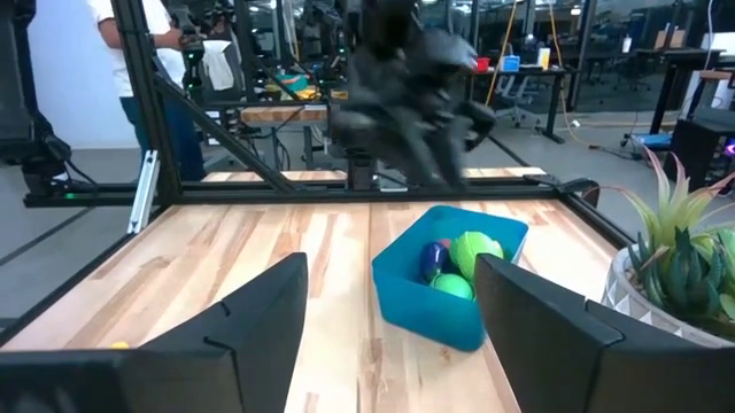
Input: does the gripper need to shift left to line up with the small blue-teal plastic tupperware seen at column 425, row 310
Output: no
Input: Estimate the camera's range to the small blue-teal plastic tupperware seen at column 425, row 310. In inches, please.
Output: about 14.0 inches
